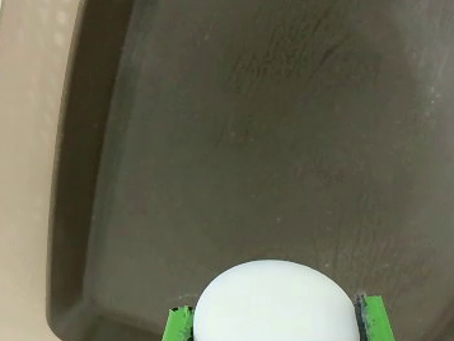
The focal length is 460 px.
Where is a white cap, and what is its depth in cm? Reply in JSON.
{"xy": [275, 323], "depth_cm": 13.4}
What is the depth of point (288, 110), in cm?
23.2
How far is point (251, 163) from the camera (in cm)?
25.0
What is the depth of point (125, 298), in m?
0.313
